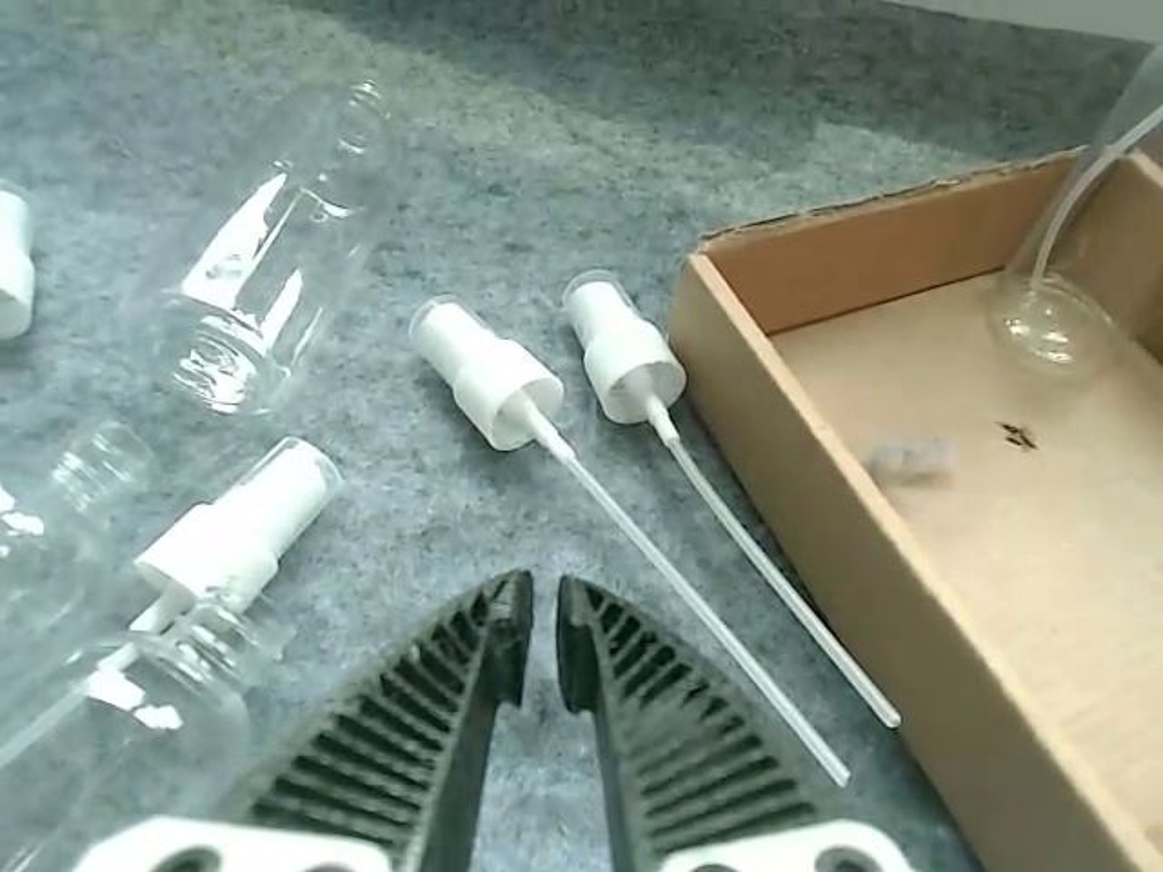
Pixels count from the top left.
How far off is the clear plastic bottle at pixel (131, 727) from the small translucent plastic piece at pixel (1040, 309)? approx. 263 mm
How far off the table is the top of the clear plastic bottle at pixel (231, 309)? approx. 34 mm
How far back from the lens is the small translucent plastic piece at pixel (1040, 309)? approx. 252 mm
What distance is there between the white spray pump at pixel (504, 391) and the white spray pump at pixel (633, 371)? approx. 32 mm
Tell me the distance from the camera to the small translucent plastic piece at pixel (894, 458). approx. 208 mm
